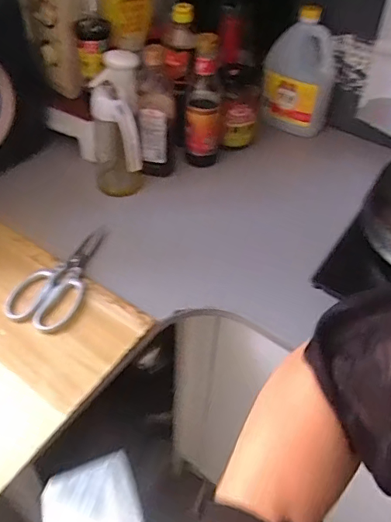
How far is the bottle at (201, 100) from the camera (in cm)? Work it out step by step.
Edge pixels: (208, 33), (199, 167)
Actual size across the line of sight ≈ 24.8 cm
Apparent size = √((208 - 199)² + (167 - 33)²) = 134 px
Focal length ≈ 480 px
Distance = focal length × actual size / apparent size = 480 × 24.8 / 134 = 88.8 cm
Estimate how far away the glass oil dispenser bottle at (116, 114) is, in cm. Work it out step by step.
Edge pixels: (113, 49), (118, 197)
Actual size across the line of sight ≈ 26.1 cm
Apparent size = √((118 - 113)² + (197 - 49)²) = 148 px
Distance = focal length × actual size / apparent size = 480 × 26.1 / 148 = 84.6 cm
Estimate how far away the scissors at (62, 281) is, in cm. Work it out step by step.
Edge pixels: (4, 306), (107, 234)
Actual size across the line of sight ≈ 19.3 cm
Apparent size = √((107 - 4)² + (306 - 234)²) = 126 px
Distance = focal length × actual size / apparent size = 480 × 19.3 / 126 = 73.5 cm
